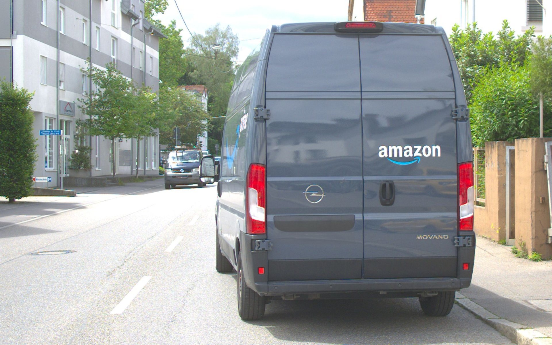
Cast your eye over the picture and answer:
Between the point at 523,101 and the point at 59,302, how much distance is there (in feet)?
27.3

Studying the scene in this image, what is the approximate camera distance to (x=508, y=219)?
50.4ft

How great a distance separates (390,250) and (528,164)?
21.3 feet

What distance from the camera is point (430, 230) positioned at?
828 cm

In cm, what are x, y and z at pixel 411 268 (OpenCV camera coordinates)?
(116, 83, 827)

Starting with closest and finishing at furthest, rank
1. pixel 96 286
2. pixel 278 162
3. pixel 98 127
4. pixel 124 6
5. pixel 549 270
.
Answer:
pixel 278 162 → pixel 96 286 → pixel 549 270 → pixel 98 127 → pixel 124 6

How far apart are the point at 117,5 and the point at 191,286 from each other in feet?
167

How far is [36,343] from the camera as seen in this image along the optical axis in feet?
27.2

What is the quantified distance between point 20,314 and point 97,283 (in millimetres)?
2390

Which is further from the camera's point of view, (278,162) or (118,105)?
(118,105)

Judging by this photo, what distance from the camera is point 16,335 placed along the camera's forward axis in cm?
862

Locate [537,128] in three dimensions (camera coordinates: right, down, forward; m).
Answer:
(4.08, -0.63, 15.27)

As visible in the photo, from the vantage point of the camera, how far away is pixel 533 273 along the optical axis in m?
12.5

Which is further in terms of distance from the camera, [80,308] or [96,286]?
[96,286]

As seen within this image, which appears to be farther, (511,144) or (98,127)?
(98,127)

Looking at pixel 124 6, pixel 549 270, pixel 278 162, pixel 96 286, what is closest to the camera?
pixel 278 162

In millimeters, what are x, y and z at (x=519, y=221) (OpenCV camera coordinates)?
(3784, 810, 15219)

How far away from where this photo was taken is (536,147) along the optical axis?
45.1 feet

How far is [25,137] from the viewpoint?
3323 cm

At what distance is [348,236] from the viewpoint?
27.0 ft

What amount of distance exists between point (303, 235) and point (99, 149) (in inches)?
1934

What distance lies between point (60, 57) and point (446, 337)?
42.9 metres

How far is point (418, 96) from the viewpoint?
8283mm
